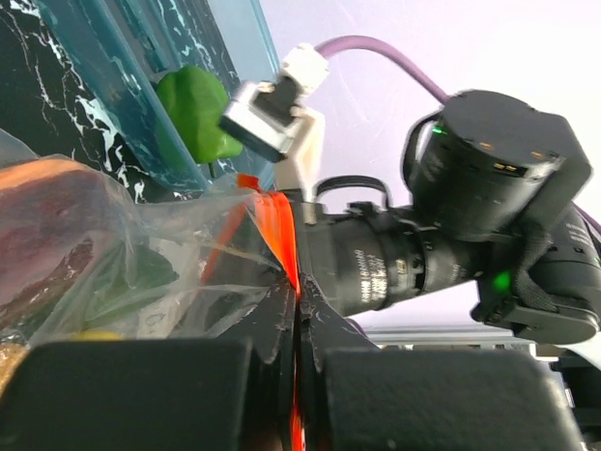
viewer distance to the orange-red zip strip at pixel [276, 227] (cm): 14.2
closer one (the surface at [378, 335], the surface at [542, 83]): surface at [542, 83]
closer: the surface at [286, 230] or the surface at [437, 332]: surface at [286, 230]
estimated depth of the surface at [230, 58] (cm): 51.0
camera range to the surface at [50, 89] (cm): 26.6
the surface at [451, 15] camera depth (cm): 48.6
